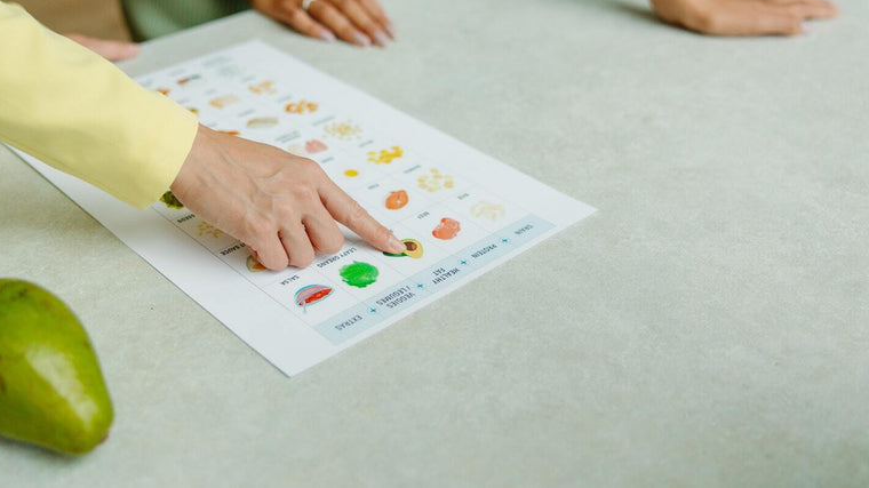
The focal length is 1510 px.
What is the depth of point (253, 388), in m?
0.769
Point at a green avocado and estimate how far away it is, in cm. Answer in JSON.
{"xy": [24, 368], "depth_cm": 71.4}
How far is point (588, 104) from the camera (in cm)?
102.6
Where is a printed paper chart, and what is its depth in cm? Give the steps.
Position in the image: (372, 167)
Endpoints: (21, 153), (587, 214)
Span in pixels = √((587 − 21)² + (214 − 153)²) = 569 px
Actual span ≈ 33.9 cm
Depth = focal length × actual span ÷ span in pixels = 1510 × 33.9 ÷ 569 = 90.0 cm
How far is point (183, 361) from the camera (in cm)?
78.5
